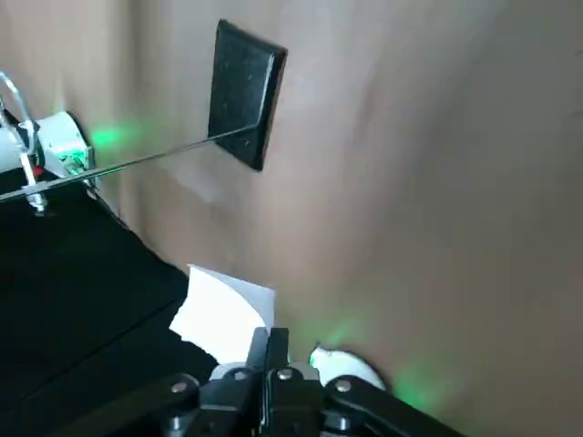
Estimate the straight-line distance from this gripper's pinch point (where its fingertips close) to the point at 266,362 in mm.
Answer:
37

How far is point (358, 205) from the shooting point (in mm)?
524

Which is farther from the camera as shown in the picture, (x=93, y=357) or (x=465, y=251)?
(x=93, y=357)

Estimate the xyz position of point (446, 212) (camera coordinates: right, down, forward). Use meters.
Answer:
(0.194, -0.009, 0.442)

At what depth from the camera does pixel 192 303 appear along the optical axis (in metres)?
0.189

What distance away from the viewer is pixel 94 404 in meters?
0.767

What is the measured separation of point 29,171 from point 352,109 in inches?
15.64

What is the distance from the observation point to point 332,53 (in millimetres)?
454

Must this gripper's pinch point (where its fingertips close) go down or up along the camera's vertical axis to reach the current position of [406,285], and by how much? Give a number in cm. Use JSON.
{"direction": "down", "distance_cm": 4.3}

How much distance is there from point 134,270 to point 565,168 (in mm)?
985

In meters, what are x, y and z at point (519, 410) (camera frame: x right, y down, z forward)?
(0.317, 0.266, 0.489)

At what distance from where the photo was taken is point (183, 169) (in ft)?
2.553

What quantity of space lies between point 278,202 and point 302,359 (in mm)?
374

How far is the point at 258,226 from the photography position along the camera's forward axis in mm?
691

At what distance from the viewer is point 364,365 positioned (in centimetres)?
64.6

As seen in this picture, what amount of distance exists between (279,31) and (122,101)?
510 millimetres

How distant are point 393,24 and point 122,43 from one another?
602 millimetres

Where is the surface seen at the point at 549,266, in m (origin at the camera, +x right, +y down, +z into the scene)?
(0.289, 0.052, 0.393)

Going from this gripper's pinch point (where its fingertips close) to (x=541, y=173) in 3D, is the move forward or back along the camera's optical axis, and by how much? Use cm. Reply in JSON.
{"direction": "forward", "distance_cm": 20.7}

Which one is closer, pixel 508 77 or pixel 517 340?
pixel 508 77

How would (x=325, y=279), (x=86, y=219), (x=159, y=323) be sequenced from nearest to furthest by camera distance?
1. (x=325, y=279)
2. (x=159, y=323)
3. (x=86, y=219)

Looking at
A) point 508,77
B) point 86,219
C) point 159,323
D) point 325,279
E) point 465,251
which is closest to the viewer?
point 508,77

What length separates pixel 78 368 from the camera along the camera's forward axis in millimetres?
806

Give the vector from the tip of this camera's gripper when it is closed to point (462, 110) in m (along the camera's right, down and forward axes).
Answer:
(0.196, -0.175, 0.231)

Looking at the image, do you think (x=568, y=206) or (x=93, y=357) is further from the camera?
(x=93, y=357)

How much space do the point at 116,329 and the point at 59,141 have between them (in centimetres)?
55.1

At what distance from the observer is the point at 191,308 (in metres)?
0.189
